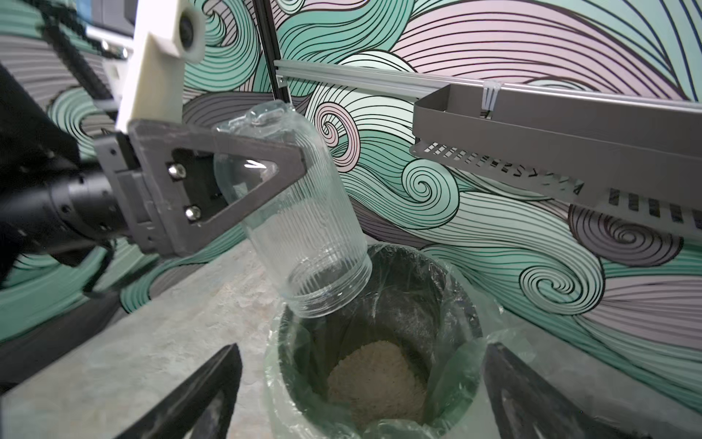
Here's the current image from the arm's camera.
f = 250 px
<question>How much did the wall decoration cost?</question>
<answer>I can't tell from the photo how much it cost.</answer>
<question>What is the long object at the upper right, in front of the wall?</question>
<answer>It is a long grey tray-like holder with slots, next to a metal rail.</answer>
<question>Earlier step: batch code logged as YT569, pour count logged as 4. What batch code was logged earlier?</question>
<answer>The batch code was YT569.</answer>
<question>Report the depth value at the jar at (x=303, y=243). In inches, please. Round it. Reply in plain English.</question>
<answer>It's about 7 inches away.</answer>
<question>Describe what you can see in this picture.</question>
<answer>A robot gripper holds a clear ribbed jar tilted over a lined bin with pale grainy material at the bottom, in front of a wall with swirling patterns.</answer>
